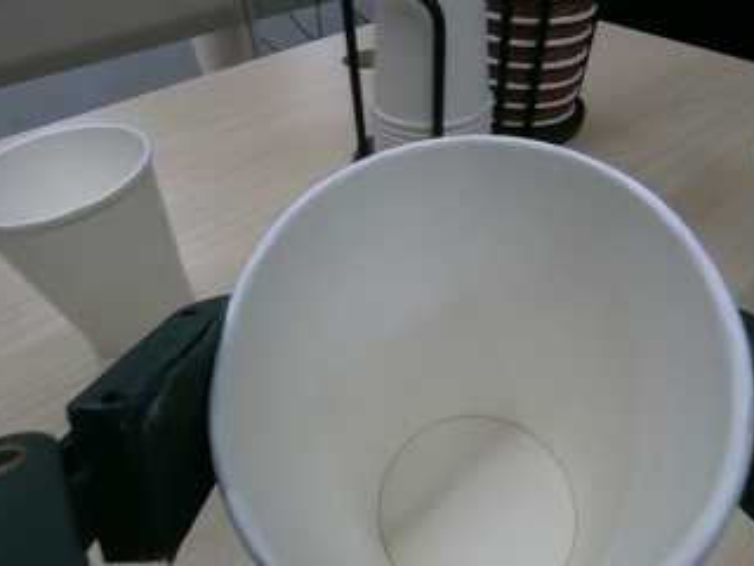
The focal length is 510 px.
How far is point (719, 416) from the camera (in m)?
0.067
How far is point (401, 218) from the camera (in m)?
0.100
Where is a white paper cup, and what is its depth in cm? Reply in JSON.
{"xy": [90, 220], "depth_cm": 19.1}
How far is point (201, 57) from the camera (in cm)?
210.8
